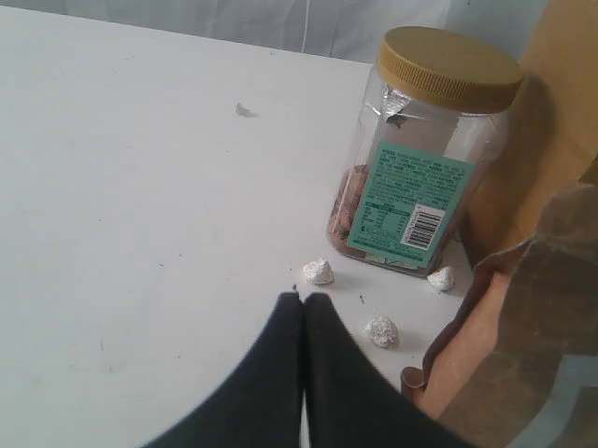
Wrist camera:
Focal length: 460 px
From where the picture was taken, the point at x=384, y=48 is about 11in away.
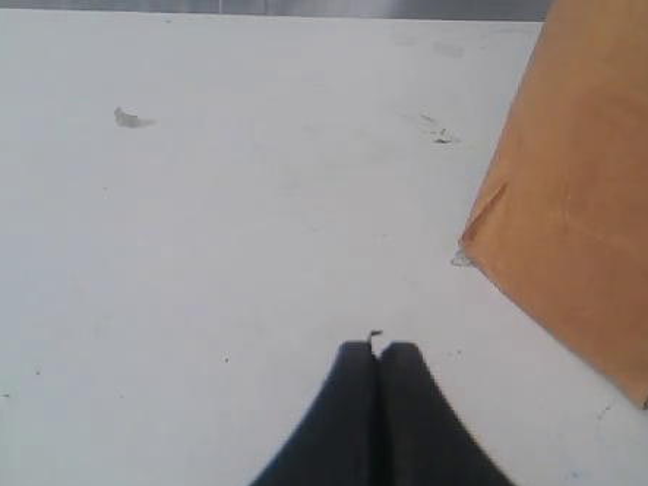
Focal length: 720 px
From where the picture was taken, the point at x=413, y=467 is about 3in away.
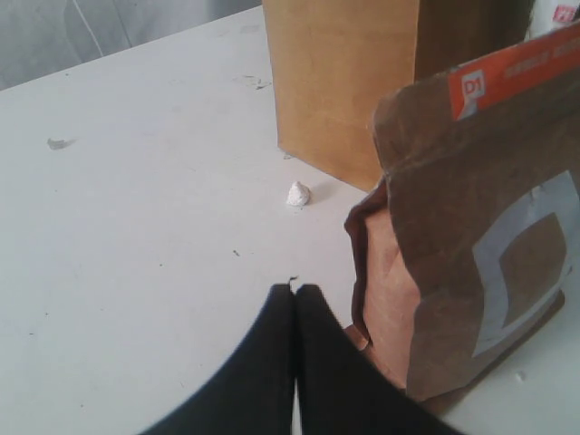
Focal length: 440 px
From where the picture was taken, the point at x=501, y=17 is about 12in away.
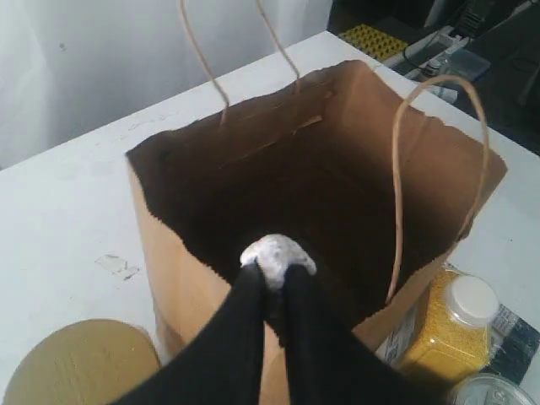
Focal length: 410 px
From where the picture was taken, the point at x=415, y=21 is about 95in away.
